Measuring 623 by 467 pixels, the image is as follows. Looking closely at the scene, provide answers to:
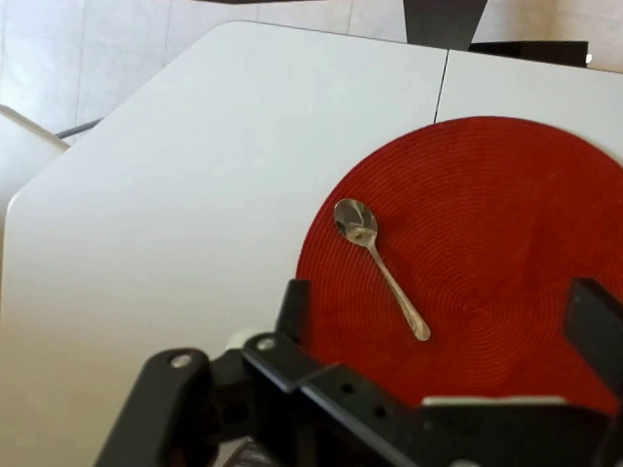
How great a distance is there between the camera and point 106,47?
1312mm

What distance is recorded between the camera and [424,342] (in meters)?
0.477

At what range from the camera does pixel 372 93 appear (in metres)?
0.467

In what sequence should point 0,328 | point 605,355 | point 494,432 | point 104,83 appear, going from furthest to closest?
1. point 104,83
2. point 0,328
3. point 605,355
4. point 494,432

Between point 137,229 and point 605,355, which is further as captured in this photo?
point 137,229

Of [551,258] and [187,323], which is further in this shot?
[187,323]

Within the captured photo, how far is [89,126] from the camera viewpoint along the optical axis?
1.285m

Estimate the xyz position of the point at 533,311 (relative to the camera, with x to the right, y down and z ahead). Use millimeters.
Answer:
(216, 76, 446)

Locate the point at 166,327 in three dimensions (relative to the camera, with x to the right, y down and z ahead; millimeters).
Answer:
(-162, 107, 552)

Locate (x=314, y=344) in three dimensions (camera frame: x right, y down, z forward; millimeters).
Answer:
(4, 118, 504)

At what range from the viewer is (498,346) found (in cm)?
45.9

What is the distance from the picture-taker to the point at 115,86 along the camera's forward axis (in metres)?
1.323

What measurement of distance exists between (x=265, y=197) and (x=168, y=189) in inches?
4.35

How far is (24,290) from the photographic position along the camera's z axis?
59.2cm

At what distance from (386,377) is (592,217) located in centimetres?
25.6

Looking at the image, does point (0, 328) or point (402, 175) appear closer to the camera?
point (402, 175)

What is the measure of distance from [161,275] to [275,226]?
0.146 metres

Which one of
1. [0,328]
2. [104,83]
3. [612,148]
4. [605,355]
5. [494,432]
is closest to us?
[494,432]

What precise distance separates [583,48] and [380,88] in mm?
748

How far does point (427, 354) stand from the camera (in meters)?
0.478

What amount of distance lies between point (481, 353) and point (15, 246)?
538 millimetres

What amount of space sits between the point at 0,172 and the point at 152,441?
94.3 cm

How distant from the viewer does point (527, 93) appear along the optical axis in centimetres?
43.2
